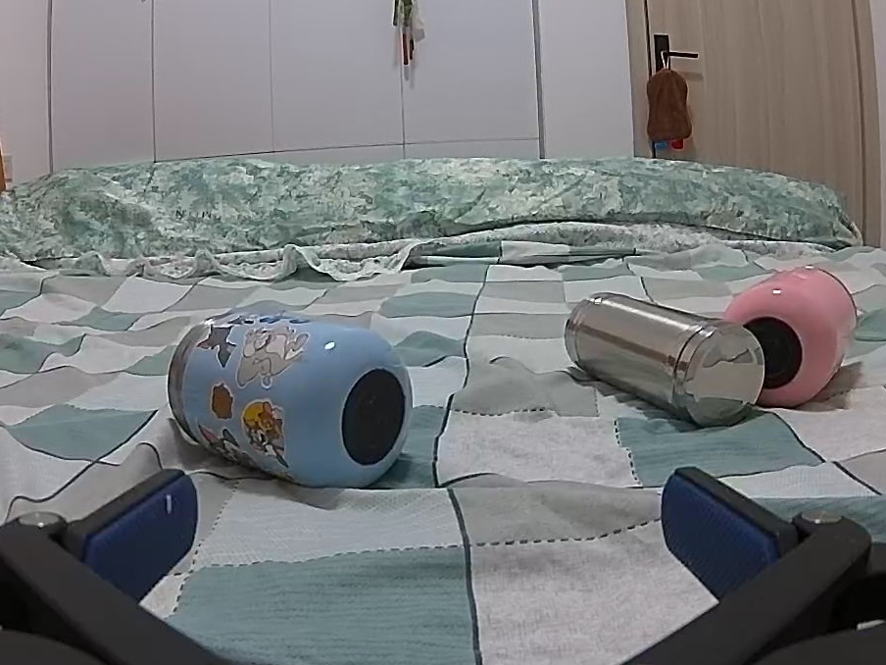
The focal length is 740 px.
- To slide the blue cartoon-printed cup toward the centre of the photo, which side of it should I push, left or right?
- left
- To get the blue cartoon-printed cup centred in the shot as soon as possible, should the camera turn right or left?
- left
